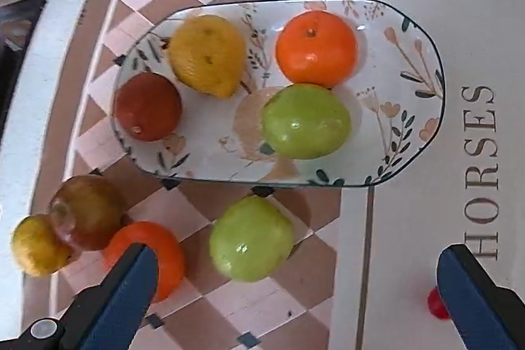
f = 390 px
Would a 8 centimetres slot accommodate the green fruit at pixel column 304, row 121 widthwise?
Yes
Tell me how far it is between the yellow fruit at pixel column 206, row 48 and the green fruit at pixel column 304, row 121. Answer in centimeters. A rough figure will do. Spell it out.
Nine centimetres
